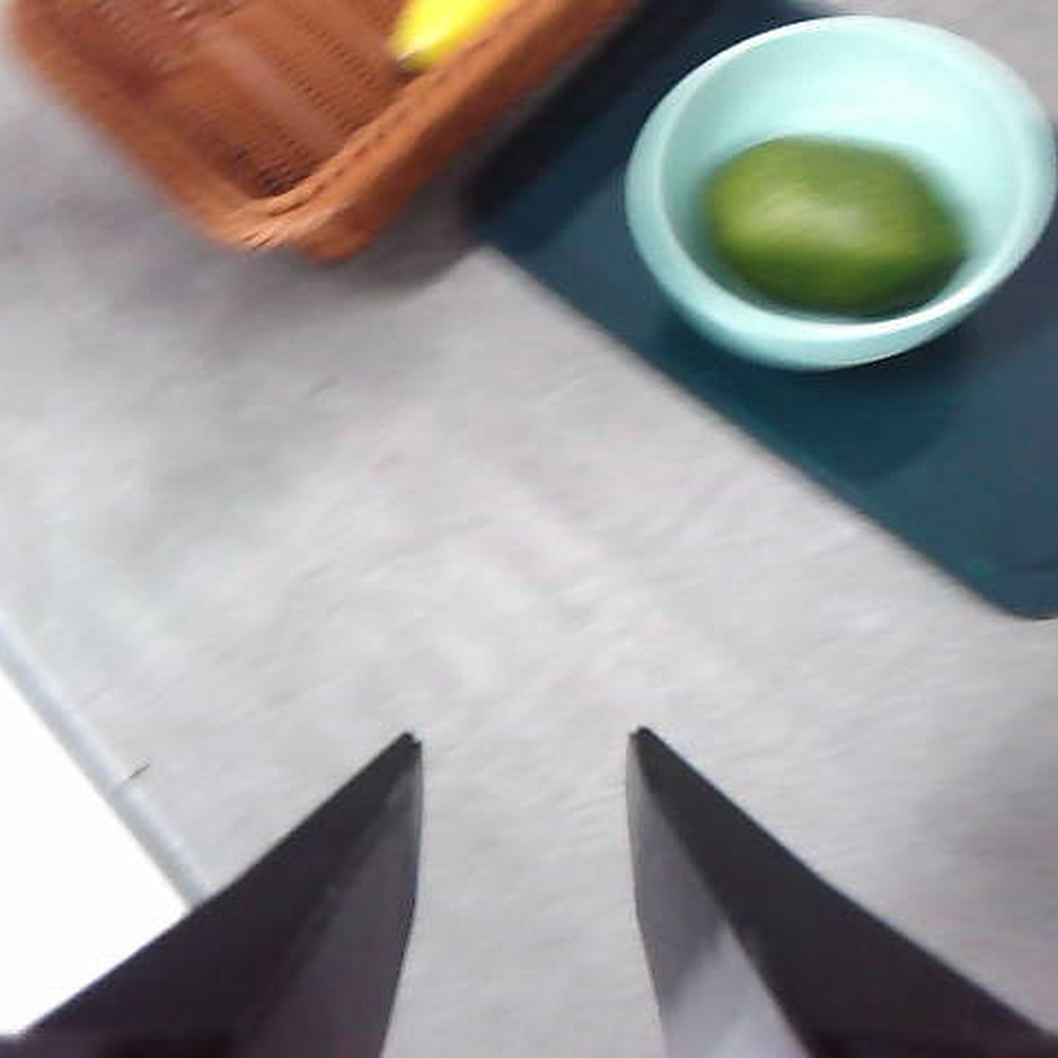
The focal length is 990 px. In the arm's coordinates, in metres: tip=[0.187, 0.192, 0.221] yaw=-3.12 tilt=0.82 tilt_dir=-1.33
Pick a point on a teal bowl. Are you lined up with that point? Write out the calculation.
Teal bowl: pixel (902, 87)
Spot straight below the gripper: (666, 891)
Offset right in the picture ≈ 0.096 m
Offset up in the picture ≈ 0.247 m
Picture right, in the arm's axes = (cos(yaw), sin(yaw)) = (cos(-3.12), sin(-3.12)) = (-1.000, -0.022)
Picture up, in the arm's axes = (-sin(yaw), cos(yaw)) = (0.022, -1.000)
Move = offset right × picture right + offset up × picture up = 0.096 × (-1.000, -0.022) + 0.247 × (0.022, -1.000) = (-0.091, -0.249) m
New position = tip + move = (0.187, 0.192) + (-0.091, -0.249) = (0.096, -0.057) m
Distance to move = √((-0.091)² + (-0.249)²) = 0.265 m
Lined up (within 0.02 m)? 0.265 ≥ 0.02, so no
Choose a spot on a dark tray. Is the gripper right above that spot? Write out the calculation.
Dark tray: pixel (1019, 450)
Spot straight below the gripper: (666, 891)
Offset right in the picture ≈ 0.121 m
Offset up in the picture ≈ 0.132 m
Picture right, in the arm's axes = (cos(yaw), sin(yaw)) = (cos(-3.12), sin(-3.12)) = (-1.000, -0.022)
Picture up, in the arm's axes = (-sin(yaw), cos(yaw)) = (0.022, -1.000)
Move = offset right × picture right + offset up × picture up = 0.121 × (-1.000, -0.022) + 0.132 × (0.022, -1.000) = (-0.118, -0.135) m
New position = tip + move = (0.187, 0.192) + (-0.118, -0.135) = (0.069, 0.057) m
Distance to move = √((-0.118)² + (-0.135)²) = 0.179 m
Lined up (within 0.02 m)? 0.179 ≥ 0.02, so no
